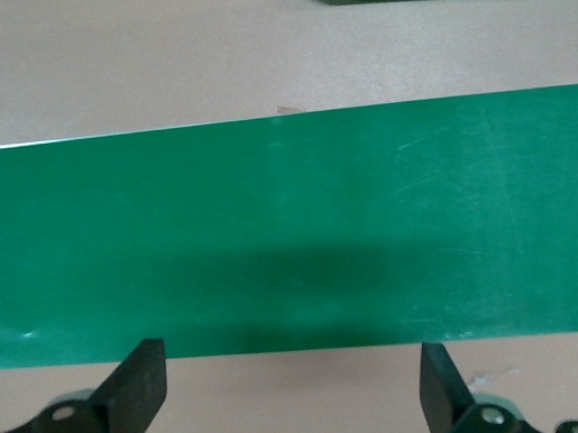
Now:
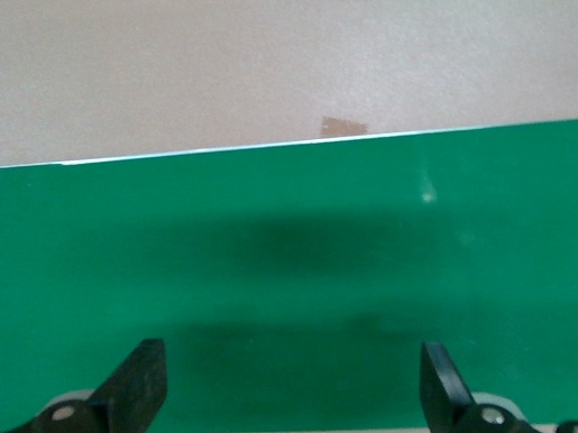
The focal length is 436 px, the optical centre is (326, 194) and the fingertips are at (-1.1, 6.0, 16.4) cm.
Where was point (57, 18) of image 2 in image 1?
[55, 28]
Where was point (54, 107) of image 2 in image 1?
[55, 101]
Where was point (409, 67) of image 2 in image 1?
[345, 64]
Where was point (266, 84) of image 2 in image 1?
[230, 80]
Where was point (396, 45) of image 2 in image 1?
[334, 46]
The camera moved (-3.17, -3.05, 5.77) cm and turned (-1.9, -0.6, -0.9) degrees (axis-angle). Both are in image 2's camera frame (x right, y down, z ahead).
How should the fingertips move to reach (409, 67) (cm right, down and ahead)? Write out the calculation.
In image 1: (345, 64)
Lens distortion: small
Corrected for the turn = (345, 64) rotated by (1.9, 0.6, 0.9) degrees = (352, 48)
Parallax in x = 352 − 409 = -57 px
Pixels from centre = 352 − 326 = 26 px
Depth = (focal length × move right − pixels from centre × move ahead) ÷ parallax = (436 × (-3.17) − 26 × 5.77) ÷ (-57) = (-1382.12 − 150.02) ÷ (-57) = -1532.14 ÷ (-57) = 26.9 cm
Right of the camera = (x − centre x) × depth ÷ focal length = (409 − 326) × 26.9 ÷ 436 = 5.1 cm
Down from the camera = (y − centre y) × depth ÷ focal length = (67 − 194) × 26.9 ÷ 436 = -7.8 cm
From the fingertips = (right, down, depth) − fingertips = (5.1, -7.8, 26.9) − (-1.1, 6.0, 16.4) = (6.2, -13.8, 10.5) cm
Would the fingertips close on that exact spot? no
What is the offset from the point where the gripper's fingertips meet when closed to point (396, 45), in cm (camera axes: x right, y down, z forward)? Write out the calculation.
In image 1: (334, 46)
Lens distortion: small
Corrected for the turn = (334, 46) rotated by (1.9, 0.6, 0.9) degrees = (341, 30)
Parallax in x = 341 − 396 = -55 px
Pixels from centre = 341 − 326 = 15 px
Depth = (focal length × move right − pixels from centre × move ahead) ÷ parallax = (436 × (-3.17) − 15 × 5.77) ÷ (-55) = (-1382.12 − 86.55) ÷ (-55) = -1468.67 ÷ (-55) = 26.7 cm
Right of the camera = (x − centre x) × depth ÷ focal length = (396 − 326) × 26.7 ÷ 436 = 4.3 cm
Down from the camera = (y − centre y) × depth ÷ focal length = (45 − 194) × 26.7 ÷ 436 = -9.1 cm
From the fingertips = (right, down, depth) − fingertips = (4.3, -9.1, 26.7) − (-1.1, 6.0, 16.4) = (5.4, -15.1, 10.3) cm
Would the fingertips close on that exact spot? no
